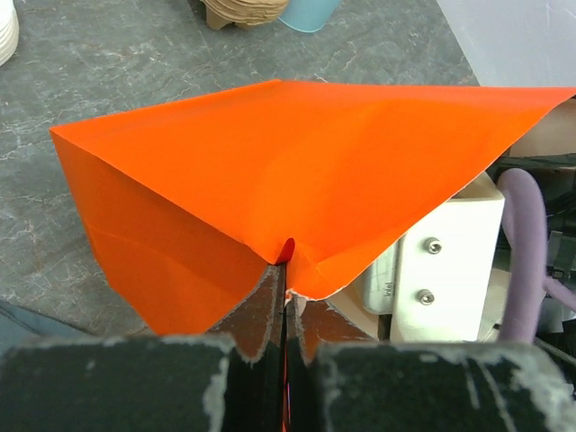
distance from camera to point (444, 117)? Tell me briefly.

From the viewpoint of this photo, point (444, 117) is 13.7 centimeters away.

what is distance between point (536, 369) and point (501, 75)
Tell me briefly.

The distance from point (536, 369) to point (501, 75) is 84.7 centimeters.

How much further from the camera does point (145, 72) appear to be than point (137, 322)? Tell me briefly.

The depth of point (145, 72) exceeds that of point (137, 322) by 7.6 centimeters.

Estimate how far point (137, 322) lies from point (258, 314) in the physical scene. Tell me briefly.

The real-world distance between point (258, 314) and point (137, 322) is approximately 26.0 centimeters.

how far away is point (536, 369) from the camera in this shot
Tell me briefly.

The depth of point (536, 369) is 3.2 centimeters.

